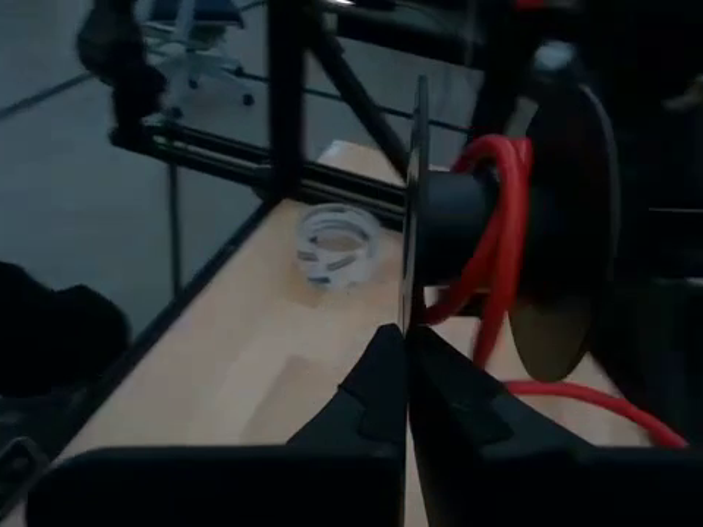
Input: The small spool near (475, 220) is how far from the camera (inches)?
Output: 4.5 in
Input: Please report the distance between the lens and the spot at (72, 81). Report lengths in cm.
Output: 250.8 cm
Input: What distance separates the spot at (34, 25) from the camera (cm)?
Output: 300.4 cm
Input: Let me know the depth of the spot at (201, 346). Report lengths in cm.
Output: 45.4 cm
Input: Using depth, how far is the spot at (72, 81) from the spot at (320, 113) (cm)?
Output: 133.1 cm
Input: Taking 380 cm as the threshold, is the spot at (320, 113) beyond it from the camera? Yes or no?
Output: No
